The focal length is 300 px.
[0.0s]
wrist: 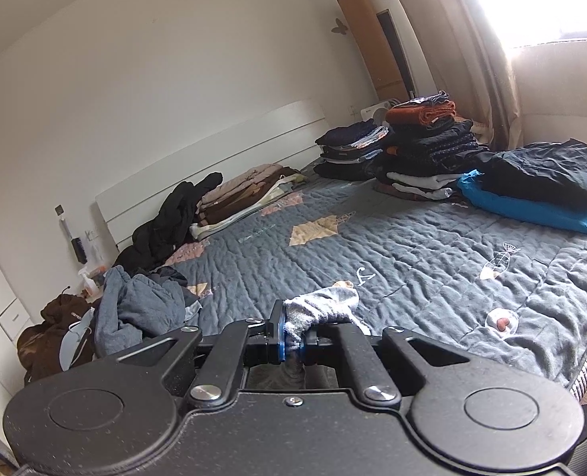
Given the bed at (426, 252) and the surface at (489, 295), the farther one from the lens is the bed at (426, 252).
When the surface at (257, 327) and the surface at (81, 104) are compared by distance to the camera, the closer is the surface at (257, 327).
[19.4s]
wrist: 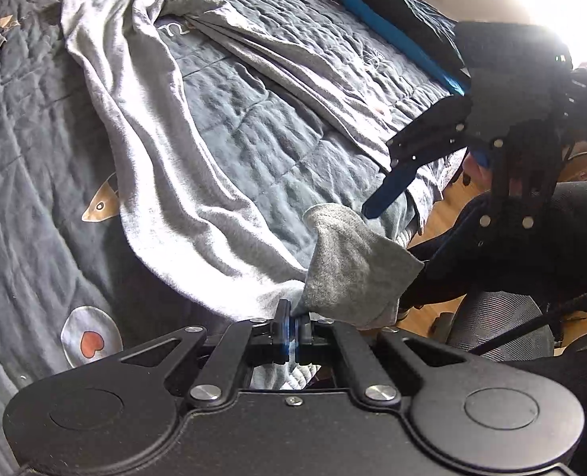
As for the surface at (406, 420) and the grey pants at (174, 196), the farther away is the grey pants at (174, 196).
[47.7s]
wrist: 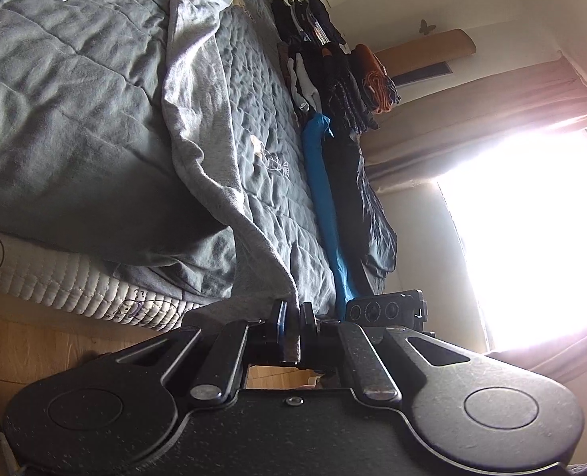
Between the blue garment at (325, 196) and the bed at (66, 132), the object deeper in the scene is the blue garment.
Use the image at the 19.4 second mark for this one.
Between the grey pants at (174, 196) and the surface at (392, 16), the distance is 77.7 centimeters.
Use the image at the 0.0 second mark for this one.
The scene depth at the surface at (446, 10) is 115.2 centimeters.
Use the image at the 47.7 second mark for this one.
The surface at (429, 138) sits 158.7 centimeters from the camera.
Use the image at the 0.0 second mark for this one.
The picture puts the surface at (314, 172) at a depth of 195.7 centimeters.
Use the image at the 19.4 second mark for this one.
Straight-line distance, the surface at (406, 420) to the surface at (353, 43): 73.5 centimeters.
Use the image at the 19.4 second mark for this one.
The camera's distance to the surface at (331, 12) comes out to 61.7 centimeters.
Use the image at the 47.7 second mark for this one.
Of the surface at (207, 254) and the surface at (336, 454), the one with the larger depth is the surface at (207, 254).
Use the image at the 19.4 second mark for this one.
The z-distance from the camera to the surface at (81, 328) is 22.0 centimeters.
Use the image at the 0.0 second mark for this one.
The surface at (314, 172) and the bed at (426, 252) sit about 136.6 centimeters from each other.
